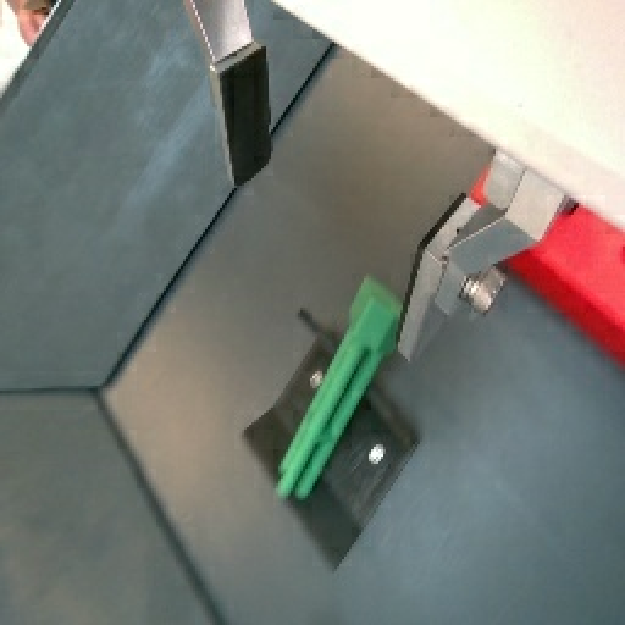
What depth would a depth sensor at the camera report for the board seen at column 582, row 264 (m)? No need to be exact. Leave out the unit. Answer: 0.28
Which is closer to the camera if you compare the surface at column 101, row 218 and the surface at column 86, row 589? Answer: surface at column 86, row 589
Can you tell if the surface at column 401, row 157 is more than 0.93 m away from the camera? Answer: Nope.
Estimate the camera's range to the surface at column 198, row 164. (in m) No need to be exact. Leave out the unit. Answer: 0.42
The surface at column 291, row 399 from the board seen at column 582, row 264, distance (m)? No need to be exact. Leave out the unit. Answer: 0.25
